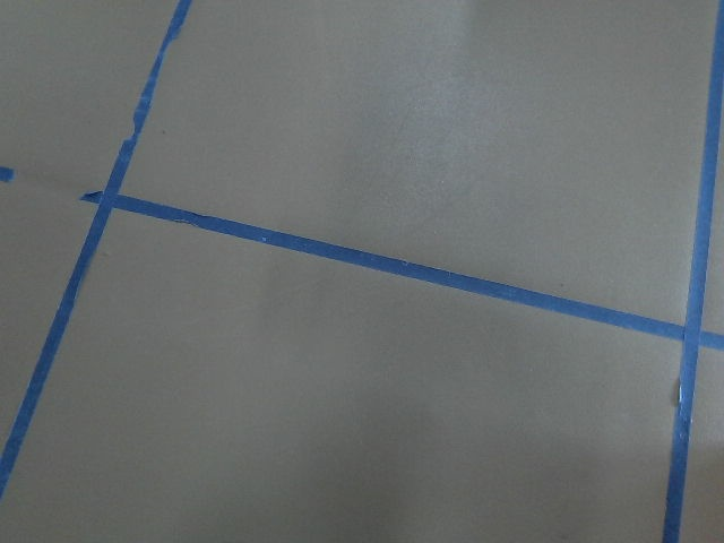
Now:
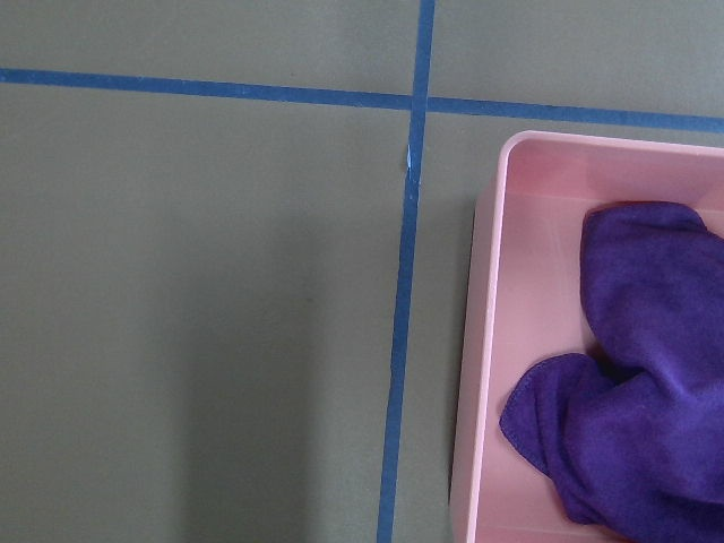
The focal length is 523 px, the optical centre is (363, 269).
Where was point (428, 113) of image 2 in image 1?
[700, 347]
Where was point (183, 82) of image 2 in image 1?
[449, 274]
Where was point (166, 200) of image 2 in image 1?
[416, 395]
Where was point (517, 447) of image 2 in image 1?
out of view
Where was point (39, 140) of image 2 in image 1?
[290, 308]
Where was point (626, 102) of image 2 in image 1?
out of view
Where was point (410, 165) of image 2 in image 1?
[681, 400]
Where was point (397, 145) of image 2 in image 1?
[668, 376]
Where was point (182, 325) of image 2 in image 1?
[416, 542]
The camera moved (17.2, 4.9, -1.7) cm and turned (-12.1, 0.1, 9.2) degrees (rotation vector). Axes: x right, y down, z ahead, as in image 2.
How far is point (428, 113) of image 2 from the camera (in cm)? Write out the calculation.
Match in image 1: (700, 347)
Lens distortion: small
With the camera's turn undone = (700, 347) rotated by (12.1, -0.1, -9.2) degrees = (699, 182)
Disparity in x = 699 - 428 = 271 px
Pixels from centre = 699 - 363 = 336 px
Depth = (focal length * move right - pixels from centre * move ahead) / disparity = (523 * 17.2 - 336 * (-1.7)) / 271 = (8995.6 - (-571.2)) / 271 = 9566.8 / 271 = 35.3 cm
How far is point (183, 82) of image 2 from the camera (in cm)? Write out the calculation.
Match in image 1: (449, 274)
Lens distortion: small
With the camera's turn undone = (449, 274) rotated by (12.1, -0.1, -9.2) degrees = (441, 148)
Disparity in x = 441 - 183 = 258 px
Pixels from centre = 441 - 363 = 78 px
Depth = (focal length * move right - pixels from centre * move ahead) / disparity = (523 * 17.2 - 78 * (-1.7)) / 258 = (8995.6 - (-132.6)) / 258 = 9128.2 / 258 = 35.4 cm
